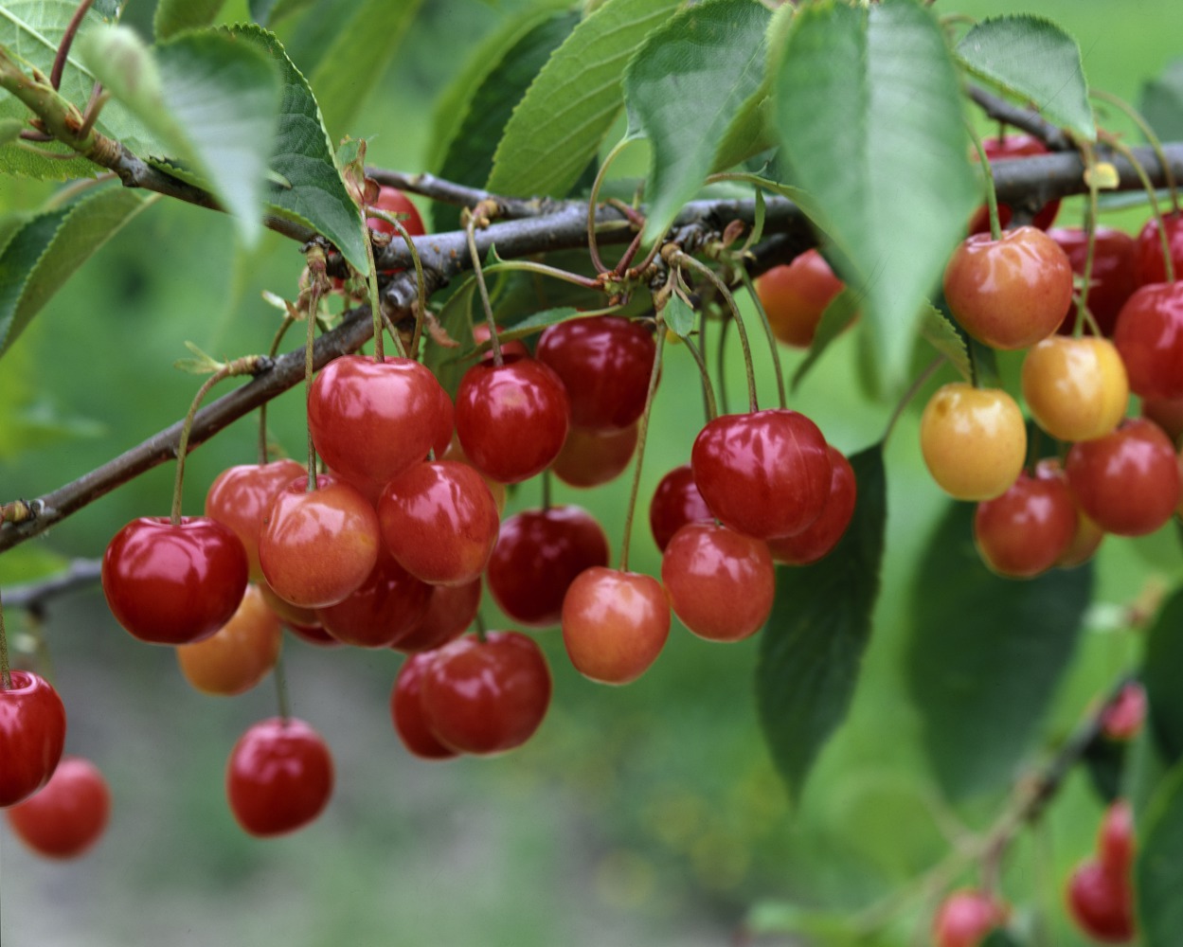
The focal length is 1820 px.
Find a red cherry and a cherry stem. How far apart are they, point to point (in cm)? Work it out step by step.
Red cherry: pixel (174, 579), depth ≈ 25.5 cm
Cherry stem: pixel (641, 446), depth ≈ 26.3 cm
Gap in the image plane ≈ 6.8 cm
Depth gap = 26.3 − 25.5 = 0.8 cm
Distance = √(gap in the image plane² + depth gap²) = √(6.8² + 0.8²) = 6.8 cm
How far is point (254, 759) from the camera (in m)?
0.331
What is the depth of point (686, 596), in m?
0.264
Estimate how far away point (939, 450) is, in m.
0.276
